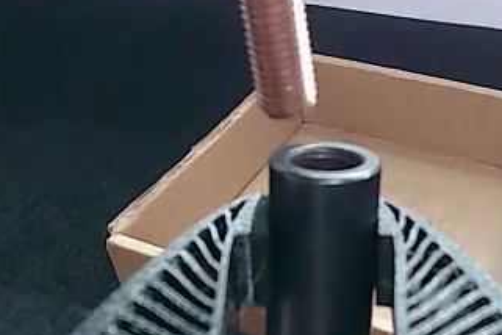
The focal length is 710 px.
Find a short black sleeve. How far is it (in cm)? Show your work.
Pixel: (321, 263)
Opposite edges: (268, 257), (379, 262)
Span in the image = sqrt((379 - 268)^2 + (262 - 257)^2) = 111 px
Real span: about 2.0 cm
Depth = focal length * real span / span in the image = 710 * 2.0 / 111 = 12.8 cm
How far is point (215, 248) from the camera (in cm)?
11.3
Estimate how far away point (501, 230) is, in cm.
33.4
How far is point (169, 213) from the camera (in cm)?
31.3
